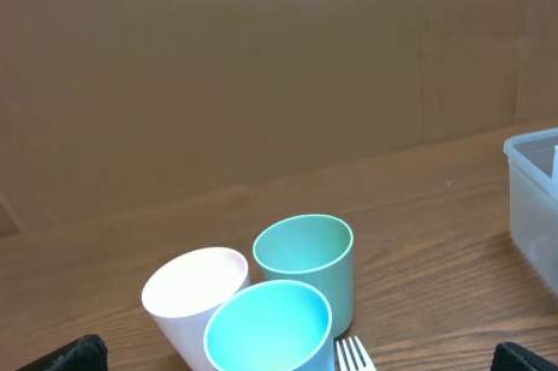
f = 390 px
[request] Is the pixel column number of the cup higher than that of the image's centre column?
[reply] no
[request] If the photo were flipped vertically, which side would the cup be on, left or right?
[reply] left
